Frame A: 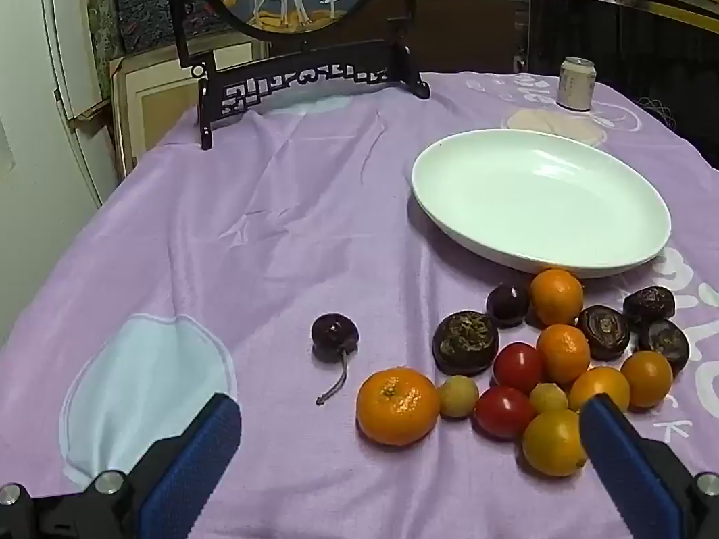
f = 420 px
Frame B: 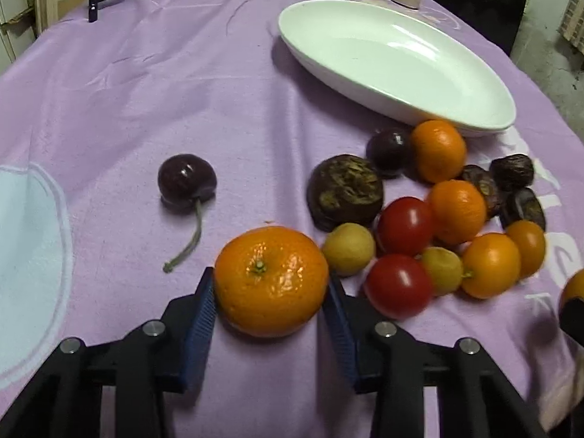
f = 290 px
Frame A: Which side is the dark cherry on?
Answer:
Right.
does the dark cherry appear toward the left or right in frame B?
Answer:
Left.
